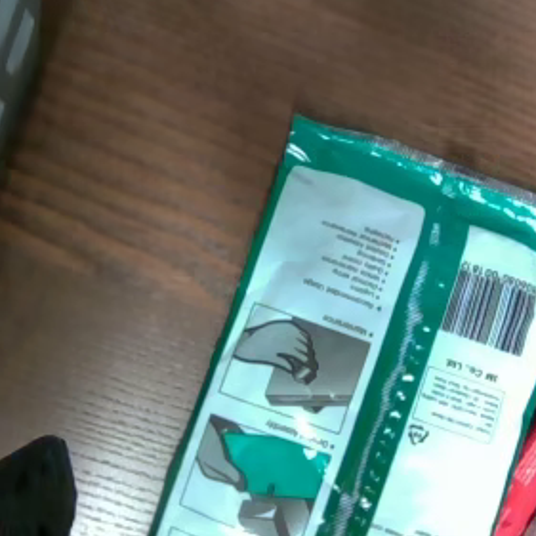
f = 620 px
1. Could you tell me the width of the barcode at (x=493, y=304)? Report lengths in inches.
around 1.4 inches
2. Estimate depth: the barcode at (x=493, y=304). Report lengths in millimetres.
around 260 millimetres
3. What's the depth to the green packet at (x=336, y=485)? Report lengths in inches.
around 9.8 inches
